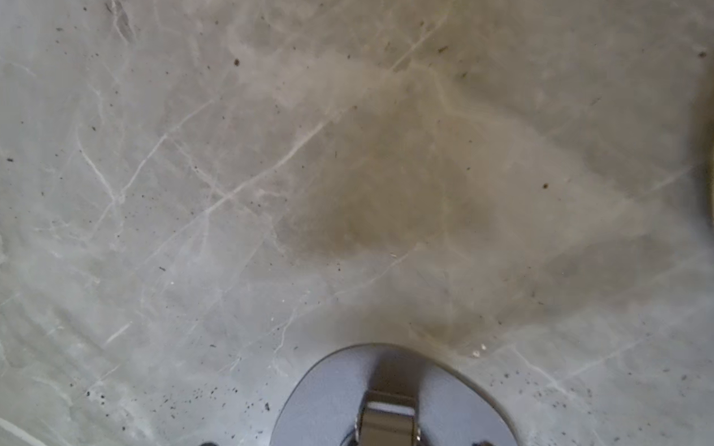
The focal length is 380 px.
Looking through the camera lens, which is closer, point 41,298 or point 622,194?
point 622,194

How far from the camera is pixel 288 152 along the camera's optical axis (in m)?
0.122

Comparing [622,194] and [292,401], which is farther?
[292,401]

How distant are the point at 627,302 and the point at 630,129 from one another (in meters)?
0.045

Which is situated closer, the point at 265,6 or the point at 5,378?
the point at 265,6

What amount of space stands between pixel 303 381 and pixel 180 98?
99mm

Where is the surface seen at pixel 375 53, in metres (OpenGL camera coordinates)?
(0.005, 0.045, -0.114)

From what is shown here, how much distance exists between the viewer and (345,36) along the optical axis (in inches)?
4.53

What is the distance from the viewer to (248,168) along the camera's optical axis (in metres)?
0.124

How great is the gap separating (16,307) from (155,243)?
0.072 m

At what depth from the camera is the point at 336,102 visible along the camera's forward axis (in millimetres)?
118

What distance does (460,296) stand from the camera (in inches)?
4.70

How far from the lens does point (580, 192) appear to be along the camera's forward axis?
11.1 centimetres

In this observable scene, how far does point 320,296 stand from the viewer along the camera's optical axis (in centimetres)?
12.6

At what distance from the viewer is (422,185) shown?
0.117m

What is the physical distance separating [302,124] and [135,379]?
0.113 meters

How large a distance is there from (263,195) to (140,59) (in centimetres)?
5.8

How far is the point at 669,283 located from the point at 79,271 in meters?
0.195

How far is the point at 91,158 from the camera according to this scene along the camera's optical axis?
0.434ft

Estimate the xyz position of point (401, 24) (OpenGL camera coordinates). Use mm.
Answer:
(12, 52, -113)

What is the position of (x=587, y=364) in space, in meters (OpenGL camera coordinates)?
(0.069, -0.040, -0.116)
